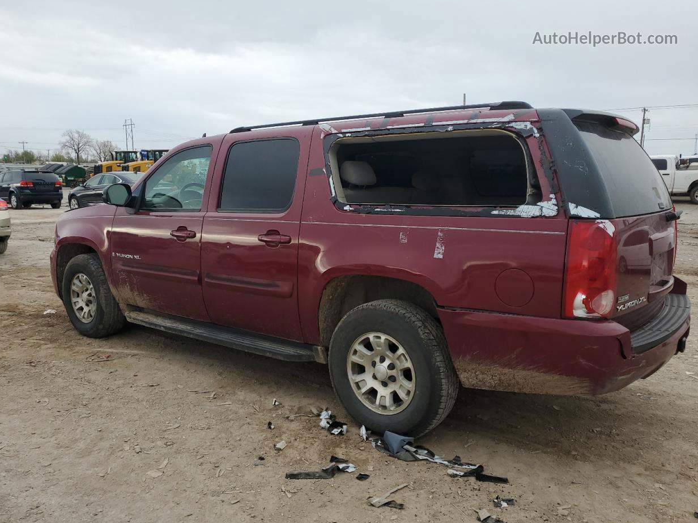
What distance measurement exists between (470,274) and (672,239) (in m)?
1.46

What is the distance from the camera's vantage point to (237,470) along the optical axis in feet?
9.92

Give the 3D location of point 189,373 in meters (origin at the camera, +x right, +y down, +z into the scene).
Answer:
(-1.29, 0.90, 4.51)

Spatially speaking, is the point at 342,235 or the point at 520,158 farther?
the point at 520,158

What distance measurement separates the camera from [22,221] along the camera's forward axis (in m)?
17.6

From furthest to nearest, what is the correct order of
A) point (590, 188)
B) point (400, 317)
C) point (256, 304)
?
point (256, 304), point (400, 317), point (590, 188)

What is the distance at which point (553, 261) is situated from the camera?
8.79 feet

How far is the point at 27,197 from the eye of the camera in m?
22.8

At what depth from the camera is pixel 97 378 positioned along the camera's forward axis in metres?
4.36

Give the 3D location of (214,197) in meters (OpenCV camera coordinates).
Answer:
(-1.02, -0.49, 4.26)

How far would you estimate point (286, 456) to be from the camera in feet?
10.4

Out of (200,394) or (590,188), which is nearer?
(590,188)

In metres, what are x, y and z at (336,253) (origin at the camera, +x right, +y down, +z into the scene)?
(-0.07, -0.05, 3.42)

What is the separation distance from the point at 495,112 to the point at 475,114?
0.12 metres

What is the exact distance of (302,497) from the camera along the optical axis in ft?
9.08

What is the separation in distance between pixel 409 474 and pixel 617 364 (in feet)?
3.96

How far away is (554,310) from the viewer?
2.71 meters

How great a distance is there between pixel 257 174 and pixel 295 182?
43cm

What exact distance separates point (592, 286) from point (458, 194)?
187 cm

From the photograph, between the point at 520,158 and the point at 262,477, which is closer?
the point at 262,477

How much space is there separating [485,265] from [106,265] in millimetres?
3564

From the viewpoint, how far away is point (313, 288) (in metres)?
3.57

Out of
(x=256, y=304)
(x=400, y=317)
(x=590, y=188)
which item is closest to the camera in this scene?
(x=590, y=188)
